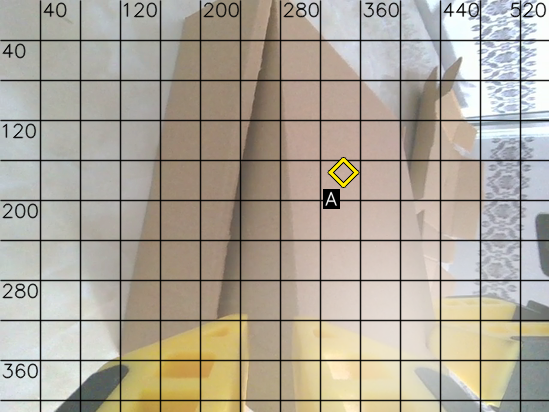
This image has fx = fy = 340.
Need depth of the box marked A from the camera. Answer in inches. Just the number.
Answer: 5.4
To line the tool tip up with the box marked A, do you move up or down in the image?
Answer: up
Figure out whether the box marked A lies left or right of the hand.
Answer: right
